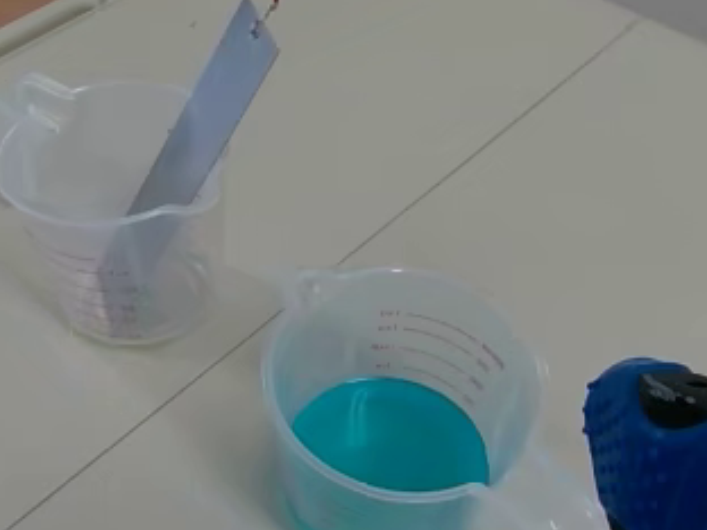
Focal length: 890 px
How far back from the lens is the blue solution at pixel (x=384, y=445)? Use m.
Roughly 0.341 meters.

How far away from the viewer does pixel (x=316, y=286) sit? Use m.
I'd say 0.318 meters.

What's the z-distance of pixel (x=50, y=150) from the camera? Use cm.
Pixel (x=50, y=150) sits about 39.0 centimeters away.

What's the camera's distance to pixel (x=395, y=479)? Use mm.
It's 335 millimeters away.

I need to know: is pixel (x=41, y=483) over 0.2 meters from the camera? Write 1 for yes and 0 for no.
1

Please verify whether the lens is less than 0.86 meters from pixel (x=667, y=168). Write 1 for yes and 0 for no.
1

